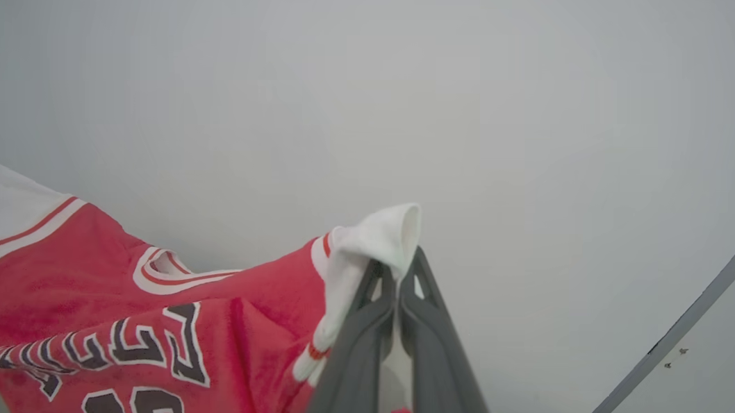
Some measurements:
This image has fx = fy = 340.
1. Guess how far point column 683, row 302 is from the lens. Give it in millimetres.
428 mm, roughly.
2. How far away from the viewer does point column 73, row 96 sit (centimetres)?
Close to 67.6 cm.
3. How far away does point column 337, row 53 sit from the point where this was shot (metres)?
0.447 m, roughly.
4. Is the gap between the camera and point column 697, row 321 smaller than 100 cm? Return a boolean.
true
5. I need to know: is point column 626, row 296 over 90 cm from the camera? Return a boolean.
false
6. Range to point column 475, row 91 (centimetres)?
Its depth is about 40.5 cm.
